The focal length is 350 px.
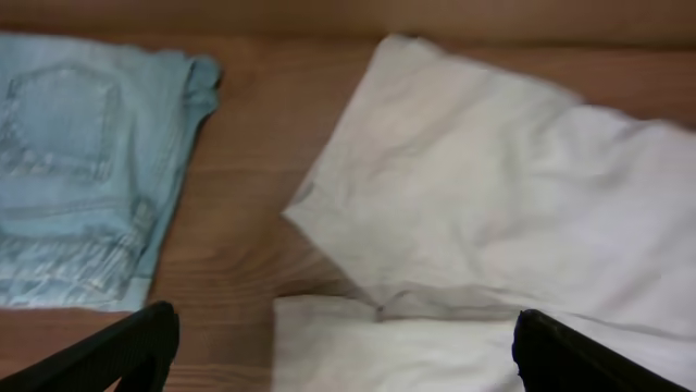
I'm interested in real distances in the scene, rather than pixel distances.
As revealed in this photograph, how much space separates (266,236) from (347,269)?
0.316 ft

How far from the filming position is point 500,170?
41.6 cm

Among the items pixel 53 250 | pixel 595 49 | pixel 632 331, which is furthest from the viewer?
pixel 595 49

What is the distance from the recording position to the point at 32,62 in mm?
366

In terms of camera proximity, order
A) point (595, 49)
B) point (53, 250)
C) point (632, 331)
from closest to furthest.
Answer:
point (53, 250), point (632, 331), point (595, 49)

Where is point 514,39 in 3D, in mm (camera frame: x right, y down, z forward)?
(204, -193, 431)

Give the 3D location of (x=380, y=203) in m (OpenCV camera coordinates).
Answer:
(0.035, 0.007, 0.404)

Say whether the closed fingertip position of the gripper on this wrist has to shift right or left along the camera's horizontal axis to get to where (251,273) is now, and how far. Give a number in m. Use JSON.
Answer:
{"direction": "left", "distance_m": 0.106}

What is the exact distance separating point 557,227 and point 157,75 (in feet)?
1.559

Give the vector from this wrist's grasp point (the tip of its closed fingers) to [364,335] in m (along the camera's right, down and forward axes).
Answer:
(0.018, 0.117, 0.288)

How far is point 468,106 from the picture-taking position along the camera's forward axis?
0.425 metres

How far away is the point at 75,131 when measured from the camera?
0.350 metres

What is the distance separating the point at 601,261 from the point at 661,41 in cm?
28.6

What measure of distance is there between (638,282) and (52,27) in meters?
0.743

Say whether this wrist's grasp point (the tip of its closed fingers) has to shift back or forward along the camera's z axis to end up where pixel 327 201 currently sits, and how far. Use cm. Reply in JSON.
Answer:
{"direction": "forward", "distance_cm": 30.6}

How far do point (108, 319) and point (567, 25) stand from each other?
0.603 meters

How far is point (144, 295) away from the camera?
355 mm

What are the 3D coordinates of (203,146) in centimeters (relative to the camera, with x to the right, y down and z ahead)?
(-16.7, -5.8, 40.4)

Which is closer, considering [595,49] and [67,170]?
[67,170]

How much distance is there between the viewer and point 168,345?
0.091 m

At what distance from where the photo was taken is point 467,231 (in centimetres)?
40.4

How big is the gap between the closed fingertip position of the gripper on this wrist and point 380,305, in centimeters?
30.8

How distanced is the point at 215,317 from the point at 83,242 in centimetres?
14.6

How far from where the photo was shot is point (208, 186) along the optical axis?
0.398 metres

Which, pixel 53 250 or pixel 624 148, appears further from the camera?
pixel 624 148

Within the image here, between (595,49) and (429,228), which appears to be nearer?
(429,228)

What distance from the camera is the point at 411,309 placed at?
1.278 ft
